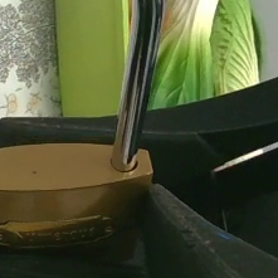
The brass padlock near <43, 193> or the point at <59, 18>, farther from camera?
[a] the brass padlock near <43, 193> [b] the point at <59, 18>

b

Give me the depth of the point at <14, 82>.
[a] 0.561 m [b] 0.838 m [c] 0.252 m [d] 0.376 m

d

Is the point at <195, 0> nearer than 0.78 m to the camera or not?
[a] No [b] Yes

b

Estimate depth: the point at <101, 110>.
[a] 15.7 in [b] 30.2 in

a

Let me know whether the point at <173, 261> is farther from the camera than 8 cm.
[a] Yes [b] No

a

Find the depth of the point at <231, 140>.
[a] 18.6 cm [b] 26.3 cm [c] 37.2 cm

a

